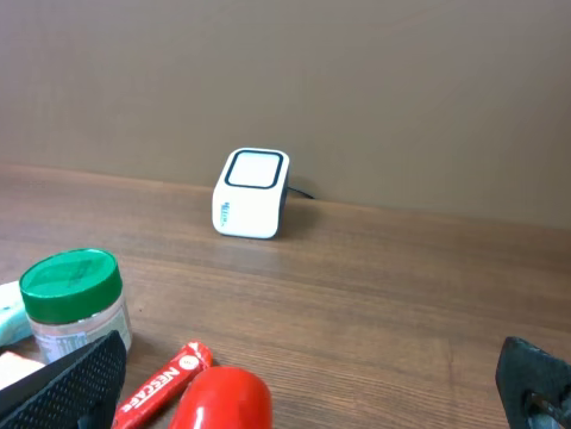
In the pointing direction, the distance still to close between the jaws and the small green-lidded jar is 16 centimeters.
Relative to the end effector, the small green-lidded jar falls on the left.
